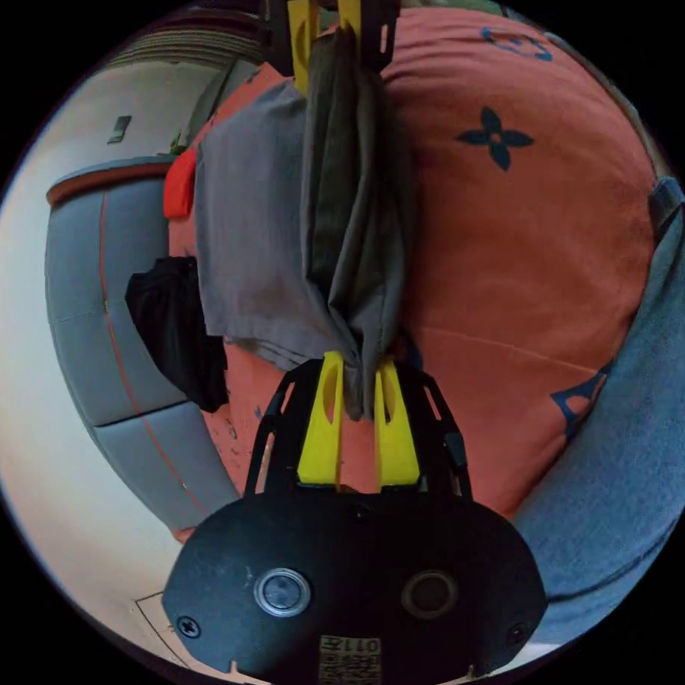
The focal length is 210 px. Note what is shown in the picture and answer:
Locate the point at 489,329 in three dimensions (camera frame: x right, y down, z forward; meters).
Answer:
(0.106, -0.011, 0.128)

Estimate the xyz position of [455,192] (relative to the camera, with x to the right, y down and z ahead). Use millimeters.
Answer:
(80, -110, 116)

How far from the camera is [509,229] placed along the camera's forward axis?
0.334 ft

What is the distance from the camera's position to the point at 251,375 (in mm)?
355

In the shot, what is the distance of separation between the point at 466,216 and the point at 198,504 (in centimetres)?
164.8

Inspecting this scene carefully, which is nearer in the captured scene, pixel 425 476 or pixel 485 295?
pixel 425 476

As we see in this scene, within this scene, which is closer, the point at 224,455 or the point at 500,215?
the point at 500,215

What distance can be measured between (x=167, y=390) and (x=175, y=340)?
0.556m

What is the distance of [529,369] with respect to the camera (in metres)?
0.115

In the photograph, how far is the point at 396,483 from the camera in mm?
58

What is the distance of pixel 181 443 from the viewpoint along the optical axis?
2.601 ft

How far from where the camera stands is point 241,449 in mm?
531

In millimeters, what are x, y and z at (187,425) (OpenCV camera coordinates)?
(-767, 396, 816)

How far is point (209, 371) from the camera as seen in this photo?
0.435 m

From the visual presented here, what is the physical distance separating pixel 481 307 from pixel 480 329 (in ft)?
0.054

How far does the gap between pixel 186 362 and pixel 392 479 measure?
51.5 centimetres

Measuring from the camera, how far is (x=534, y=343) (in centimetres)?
11.0

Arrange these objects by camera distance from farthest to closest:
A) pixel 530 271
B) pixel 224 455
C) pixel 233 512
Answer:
pixel 224 455
pixel 530 271
pixel 233 512

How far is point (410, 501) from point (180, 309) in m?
0.519

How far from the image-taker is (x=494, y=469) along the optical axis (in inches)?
5.39

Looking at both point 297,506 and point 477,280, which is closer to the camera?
point 297,506

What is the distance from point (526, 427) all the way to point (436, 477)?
13.2cm

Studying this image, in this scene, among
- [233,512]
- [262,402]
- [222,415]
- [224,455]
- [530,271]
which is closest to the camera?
[233,512]
